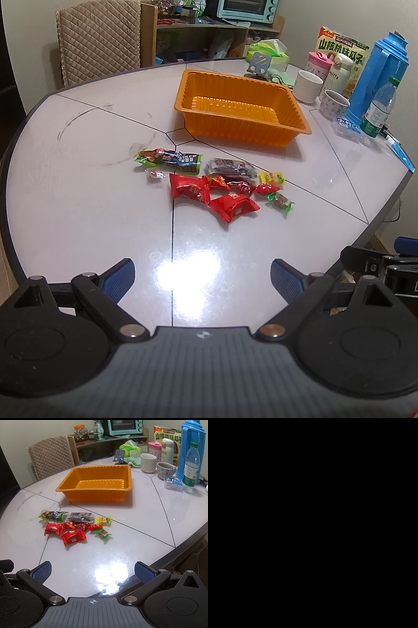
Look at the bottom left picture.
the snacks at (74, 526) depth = 15.1 inches.
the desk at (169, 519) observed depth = 15.1 inches.
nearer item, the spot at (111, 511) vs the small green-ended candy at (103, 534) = The small green-ended candy at (103, 534).
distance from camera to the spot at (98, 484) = 21.8 inches.
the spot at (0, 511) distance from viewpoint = 72.4 inches.
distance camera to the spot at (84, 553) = 13.1 inches.
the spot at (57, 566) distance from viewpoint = 12.2 inches.
